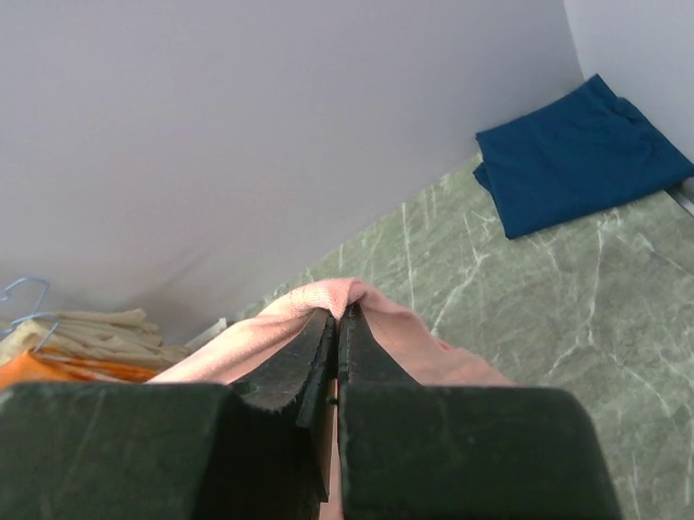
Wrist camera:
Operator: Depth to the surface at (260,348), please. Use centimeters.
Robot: 15.4 centimeters from the camera.
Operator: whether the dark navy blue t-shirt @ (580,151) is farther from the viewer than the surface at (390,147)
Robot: No
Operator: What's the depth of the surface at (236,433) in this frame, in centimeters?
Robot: The depth is 3.8 centimeters.
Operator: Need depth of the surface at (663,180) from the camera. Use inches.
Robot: Its depth is about 21.4 inches.
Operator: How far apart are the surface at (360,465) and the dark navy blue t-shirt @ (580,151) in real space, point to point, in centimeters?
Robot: It comes to 69.4 centimeters.
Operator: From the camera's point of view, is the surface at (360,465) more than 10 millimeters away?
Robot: Yes
